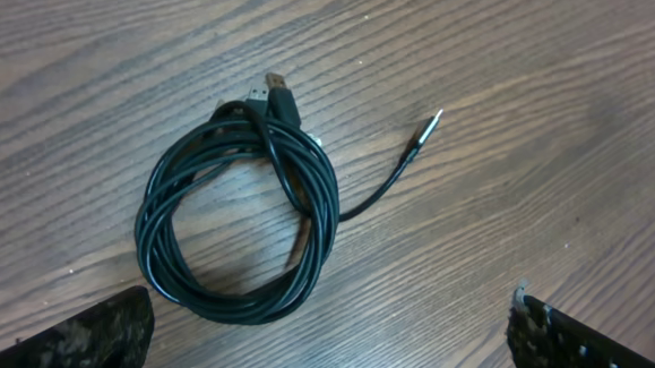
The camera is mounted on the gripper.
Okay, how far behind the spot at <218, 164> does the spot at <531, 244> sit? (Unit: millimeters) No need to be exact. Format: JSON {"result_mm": 72}
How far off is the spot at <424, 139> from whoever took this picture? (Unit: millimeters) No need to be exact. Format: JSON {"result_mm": 252}
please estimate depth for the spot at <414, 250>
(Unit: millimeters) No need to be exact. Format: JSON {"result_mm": 257}
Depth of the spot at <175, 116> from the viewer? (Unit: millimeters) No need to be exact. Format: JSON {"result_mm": 228}
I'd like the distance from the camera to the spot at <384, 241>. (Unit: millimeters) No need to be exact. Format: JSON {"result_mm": 252}
